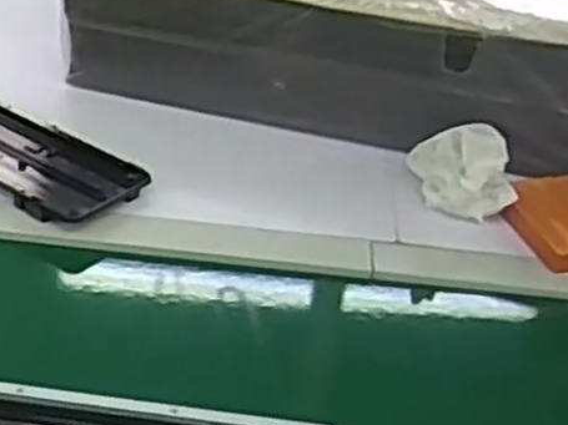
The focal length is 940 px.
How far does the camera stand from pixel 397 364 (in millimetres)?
1290

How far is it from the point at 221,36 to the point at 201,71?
4.5cm

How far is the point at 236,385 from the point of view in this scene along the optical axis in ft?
4.89

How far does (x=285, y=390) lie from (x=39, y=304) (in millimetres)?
408

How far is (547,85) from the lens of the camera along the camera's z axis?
926mm

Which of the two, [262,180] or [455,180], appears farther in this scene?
[262,180]

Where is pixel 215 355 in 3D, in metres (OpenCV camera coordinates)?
(-0.109, 0.228, 1.488)

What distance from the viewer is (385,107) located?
896 millimetres

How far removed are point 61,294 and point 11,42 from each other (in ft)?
1.32

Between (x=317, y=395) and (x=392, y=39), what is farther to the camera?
(x=317, y=395)

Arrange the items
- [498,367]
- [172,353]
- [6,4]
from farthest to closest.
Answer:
[172,353] → [6,4] → [498,367]

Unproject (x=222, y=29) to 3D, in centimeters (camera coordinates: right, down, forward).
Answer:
(-6.0, -17.9, 92.2)

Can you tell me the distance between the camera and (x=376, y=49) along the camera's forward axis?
0.87 meters

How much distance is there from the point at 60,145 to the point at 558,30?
0.45 meters

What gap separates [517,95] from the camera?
3.099 ft

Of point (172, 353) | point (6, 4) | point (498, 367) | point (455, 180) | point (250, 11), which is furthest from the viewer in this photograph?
point (172, 353)

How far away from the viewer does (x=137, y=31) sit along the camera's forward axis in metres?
0.94

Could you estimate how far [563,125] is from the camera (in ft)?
3.05

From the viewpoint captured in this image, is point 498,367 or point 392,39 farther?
point 498,367

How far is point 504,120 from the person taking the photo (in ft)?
3.16

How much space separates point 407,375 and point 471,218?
488 mm

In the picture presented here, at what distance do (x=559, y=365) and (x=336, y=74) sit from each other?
0.42 metres

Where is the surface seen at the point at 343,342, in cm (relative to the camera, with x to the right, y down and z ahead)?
(8.4, 18.5, 135.7)
